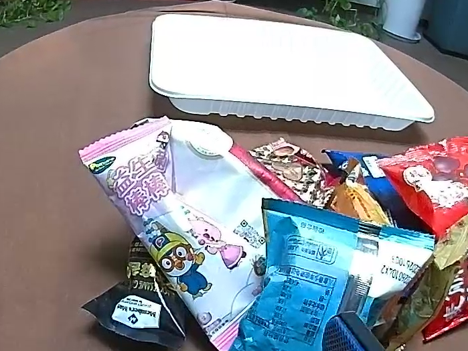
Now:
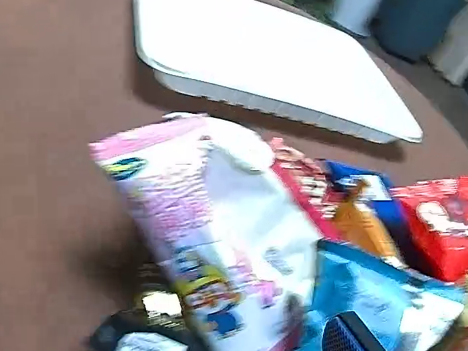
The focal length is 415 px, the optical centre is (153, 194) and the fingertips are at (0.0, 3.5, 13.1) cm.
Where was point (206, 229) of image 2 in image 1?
[162, 202]
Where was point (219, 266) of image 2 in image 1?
[178, 232]
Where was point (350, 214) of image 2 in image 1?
[341, 192]
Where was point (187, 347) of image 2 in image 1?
[161, 305]
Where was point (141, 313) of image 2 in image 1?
[128, 281]
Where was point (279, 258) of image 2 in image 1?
[250, 229]
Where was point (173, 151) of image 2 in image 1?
[137, 147]
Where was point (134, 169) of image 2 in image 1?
[107, 164]
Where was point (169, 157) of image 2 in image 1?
[133, 151]
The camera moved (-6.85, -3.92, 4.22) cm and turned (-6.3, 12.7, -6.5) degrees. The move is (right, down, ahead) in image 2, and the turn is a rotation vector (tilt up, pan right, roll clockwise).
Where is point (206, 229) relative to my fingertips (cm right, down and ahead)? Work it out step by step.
In image 1: (162, 202)
Lens distortion: small
Corrected for the turn = (162, 202) rotated by (6.3, -12.7, 6.5) degrees = (70, 152)
Parallax in x = 70 − 206 = -136 px
Pixels from centre = 70 − 153 = -83 px
Depth = (focal length × move right − pixels from centre × move ahead) / parallax = (415 × (-6.85) − (-83) × 4.22) / (-136) = (-2842.75 − (-350.26)) / (-136) = -2492.49 / (-136) = 18.3 cm
Right of the camera = (x − centre x) × depth / focal length = (206 − 153) × 18.3 / 415 = 2.3 cm
Down from the camera = (y − centre y) × depth / focal length = (229 − 194) × 18.3 / 415 = 1.5 cm
From the fingertips = (right, down, depth) − fingertips = (2.3, 1.5, 18.3) − (0.0, 3.5, 13.1) = (2.3, -2.0, 5.2) cm
Between the fingers? no
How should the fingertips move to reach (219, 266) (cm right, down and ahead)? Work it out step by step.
In image 1: (178, 232)
Lens distortion: small
Corrected for the turn = (178, 232) rotated by (6.3, -12.7, 6.5) degrees = (84, 184)
Parallax in x = 84 − 219 = -135 px
Pixels from centre = 84 − 153 = -69 px
Depth = (focal length × move right − pixels from centre × move ahead) / parallax = (415 × (-6.85) − (-69) × 4.22) / (-135) = (-2842.75 − (-291.18)) / (-135) = -2551.57 / (-135) = 18.9 cm
Right of the camera = (x − centre x) × depth / focal length = (219 − 153) × 18.9 / 415 = 3.0 cm
Down from the camera = (y − centre y) × depth / focal length = (266 − 194) × 18.9 / 415 = 3.3 cm
From the fingertips = (right, down, depth) − fingertips = (3.0, 3.3, 18.9) − (0.0, 3.5, 13.1) = (3.0, -0.2, 5.8) cm
Between the fingers? no
